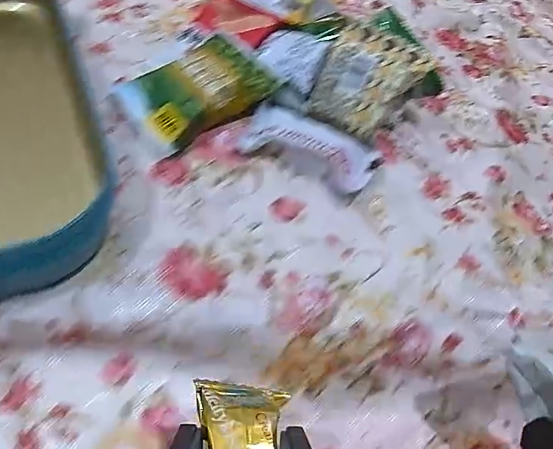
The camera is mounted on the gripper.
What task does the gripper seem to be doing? It seems to be picking up or moving a small wrapped packet.
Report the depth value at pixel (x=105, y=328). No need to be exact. 208 mm
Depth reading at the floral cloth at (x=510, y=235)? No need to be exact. 280 mm
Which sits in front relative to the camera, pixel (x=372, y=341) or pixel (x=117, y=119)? Pixel (x=372, y=341)
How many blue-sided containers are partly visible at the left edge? One
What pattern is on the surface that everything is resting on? Pink and red flowers on white
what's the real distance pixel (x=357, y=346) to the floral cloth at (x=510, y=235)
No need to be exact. 110 mm
